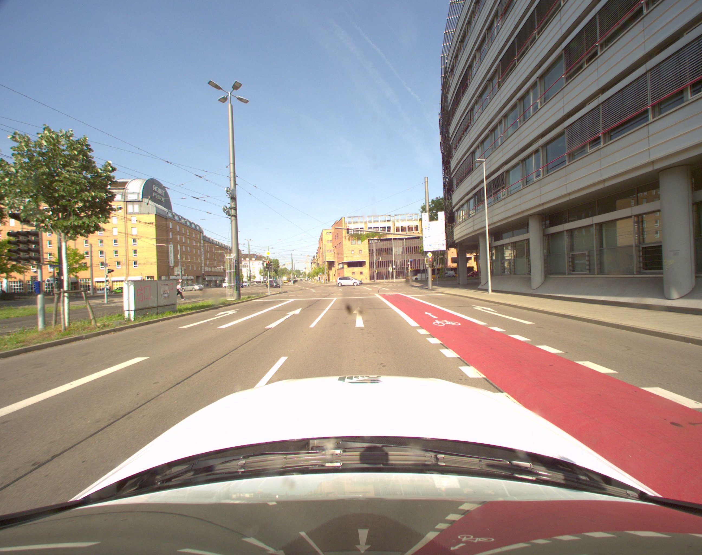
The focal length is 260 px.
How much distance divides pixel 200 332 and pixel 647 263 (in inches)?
678

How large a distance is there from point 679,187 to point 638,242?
2.34m

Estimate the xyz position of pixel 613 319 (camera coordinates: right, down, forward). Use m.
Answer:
(7.28, 1.20, 7.42)

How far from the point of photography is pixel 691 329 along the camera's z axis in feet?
19.4

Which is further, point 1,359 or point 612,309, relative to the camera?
point 612,309

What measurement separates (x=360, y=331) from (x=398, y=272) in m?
71.9

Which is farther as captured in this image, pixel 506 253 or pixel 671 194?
pixel 506 253

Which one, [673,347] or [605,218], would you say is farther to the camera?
[605,218]

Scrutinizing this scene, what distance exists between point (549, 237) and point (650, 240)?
475 centimetres

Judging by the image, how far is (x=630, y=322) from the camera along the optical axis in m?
6.89

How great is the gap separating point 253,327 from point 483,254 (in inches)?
697

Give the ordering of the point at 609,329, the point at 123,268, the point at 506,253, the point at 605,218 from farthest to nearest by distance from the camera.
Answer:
the point at 123,268 → the point at 506,253 → the point at 605,218 → the point at 609,329

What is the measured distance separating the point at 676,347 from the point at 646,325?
1.66 metres

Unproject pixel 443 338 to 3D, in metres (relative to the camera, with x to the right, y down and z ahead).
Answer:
(2.10, 1.48, 6.31)

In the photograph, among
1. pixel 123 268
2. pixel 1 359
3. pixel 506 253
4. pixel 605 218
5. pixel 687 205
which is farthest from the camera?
pixel 123 268

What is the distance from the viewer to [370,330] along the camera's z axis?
290 inches

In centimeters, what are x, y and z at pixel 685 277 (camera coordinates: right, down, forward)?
(978, 4, 779)

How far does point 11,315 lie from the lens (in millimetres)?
16016

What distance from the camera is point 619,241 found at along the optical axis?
1051 cm

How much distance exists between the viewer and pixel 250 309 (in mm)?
12834

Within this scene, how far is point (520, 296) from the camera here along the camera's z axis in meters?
14.1

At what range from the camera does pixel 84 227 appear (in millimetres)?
7737

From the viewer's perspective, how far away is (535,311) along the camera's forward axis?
10150 mm
